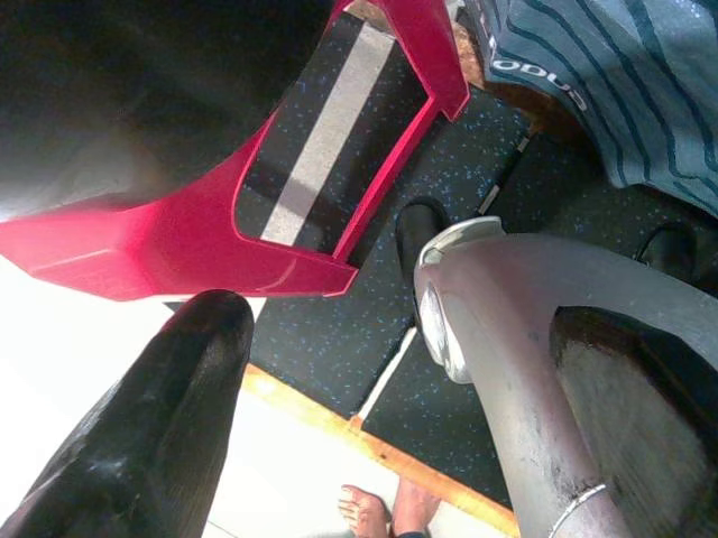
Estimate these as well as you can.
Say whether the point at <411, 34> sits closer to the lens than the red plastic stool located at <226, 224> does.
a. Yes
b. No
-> b
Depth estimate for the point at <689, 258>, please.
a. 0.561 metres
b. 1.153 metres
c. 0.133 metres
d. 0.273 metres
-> a
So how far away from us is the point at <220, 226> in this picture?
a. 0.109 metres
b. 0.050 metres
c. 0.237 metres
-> c
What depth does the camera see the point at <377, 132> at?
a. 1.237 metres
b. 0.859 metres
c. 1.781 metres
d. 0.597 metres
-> d
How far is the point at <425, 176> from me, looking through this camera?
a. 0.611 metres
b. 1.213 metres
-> a
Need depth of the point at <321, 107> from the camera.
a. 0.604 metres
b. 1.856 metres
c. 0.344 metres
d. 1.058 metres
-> a
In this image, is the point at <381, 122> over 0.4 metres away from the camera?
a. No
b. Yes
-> b
